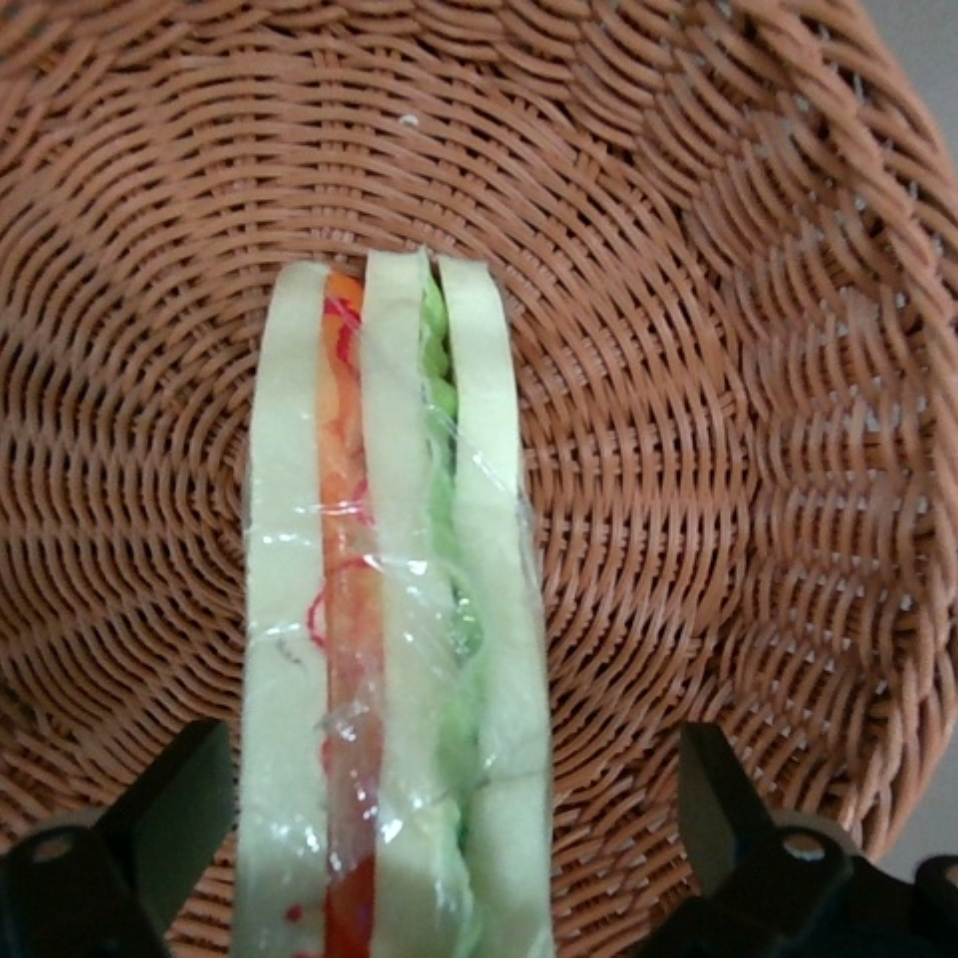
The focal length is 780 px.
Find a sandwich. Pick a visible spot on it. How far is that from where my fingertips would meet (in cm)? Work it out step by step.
Where the fingertips would meet: at (460, 737), depth ≈ 16.3 cm
Sandwich: at (396, 817), depth ≈ 11.4 cm
Ahead = object depth − fingertip depth = 11.4 − 16.3 = -4.9 cm
Right of the fingertips ≈ -0.6 cm
Down from the fingertips ≈ -0.4 cm
Total distance = √(ahead² + right² + down²) = √((-4.9)² + (-0.6)² + (-0.4)²) = 5.0 cm
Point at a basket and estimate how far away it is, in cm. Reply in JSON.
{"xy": [705, 190], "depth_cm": 17.1}
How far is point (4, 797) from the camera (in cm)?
20.8
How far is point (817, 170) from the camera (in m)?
0.148
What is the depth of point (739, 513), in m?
0.195
